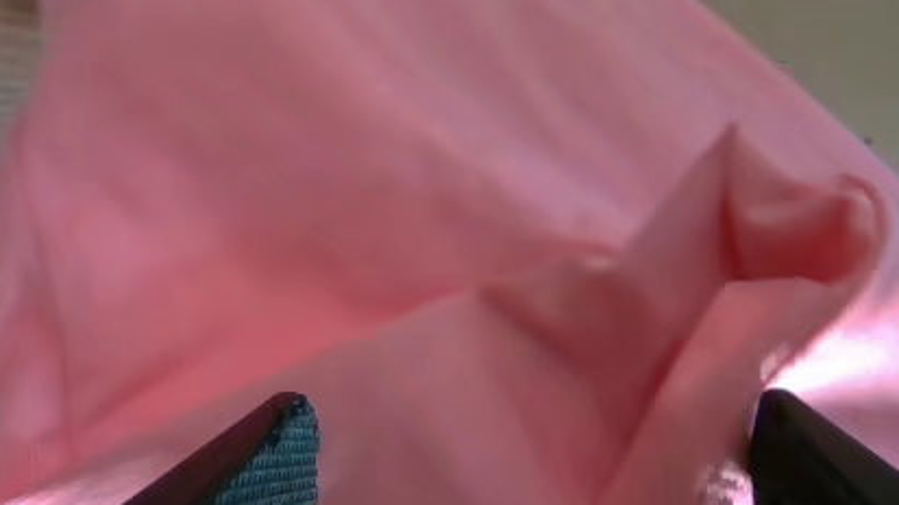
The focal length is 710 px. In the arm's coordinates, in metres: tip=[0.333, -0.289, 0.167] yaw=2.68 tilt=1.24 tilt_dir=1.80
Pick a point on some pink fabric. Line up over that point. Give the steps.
Pink fabric: pixel (416, 181)
Spot straight below the gripper: (514, 425)
Offset right in the picture ≈ 0.028 m, ignoring height (the point only appears left of the landing spot because of the viewpoint)
Offset up in the picture ≈ -0.032 m, ignoring height (the point only appears above the landing spot because of the viewpoint)
Picture right, in the arm's axes = (cos(yaw), sin(yaw)) = (cos(2.68), sin(2.68)) = (-0.895, 0.445)
Picture up, in the arm's axes = (-sin(yaw), cos(yaw)) = (-0.445, -0.895)
Move = offset right * picture right + offset up * picture up = 0.028 * (-0.895, 0.445) + (-0.032) * (-0.445, -0.895) = (-0.011, 0.041) m
New position = tip + move = (0.333, -0.289) + (-0.011, 0.041) = (0.322, -0.248) m
Length of the move = sqrt((-0.011)^2 + 0.041^2) = 0.042 m
Already lined up (within 0.02 m)? 0.042 >= 0.02, so no
